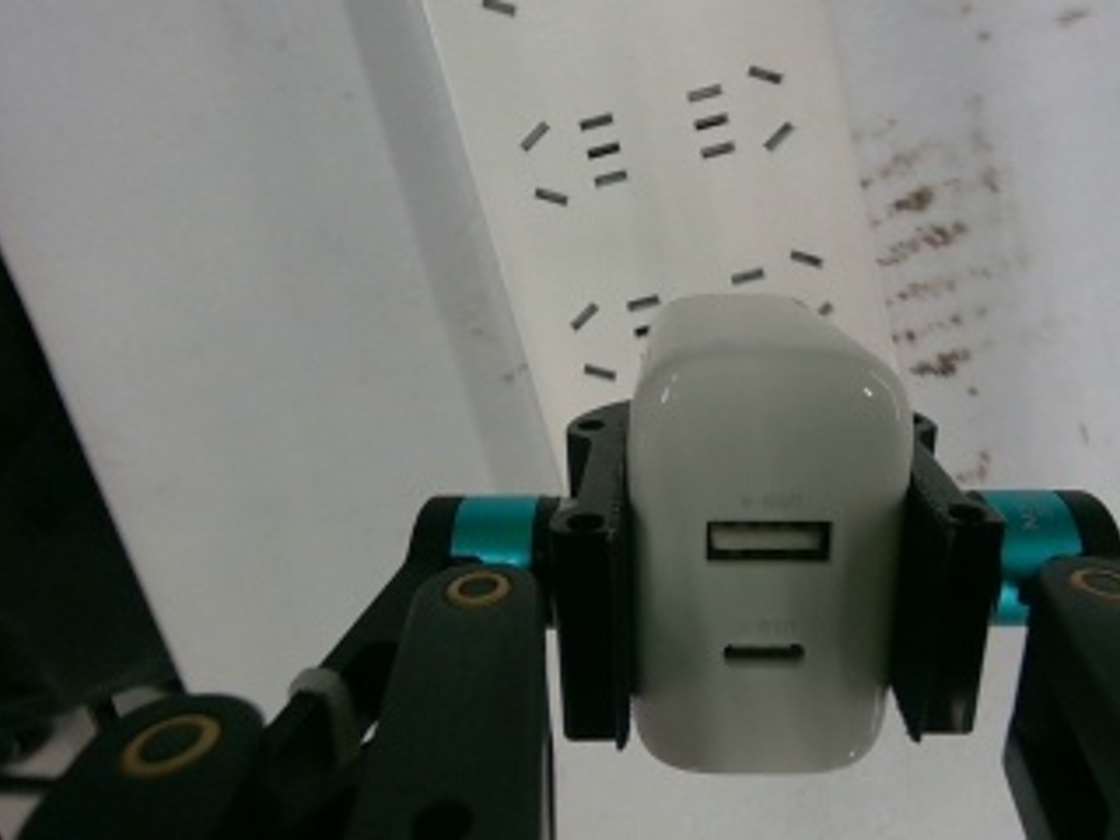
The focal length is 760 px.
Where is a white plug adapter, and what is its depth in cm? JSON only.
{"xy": [771, 414], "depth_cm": 8.0}
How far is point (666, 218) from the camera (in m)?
0.175
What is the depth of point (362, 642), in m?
0.072
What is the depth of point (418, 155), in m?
0.198
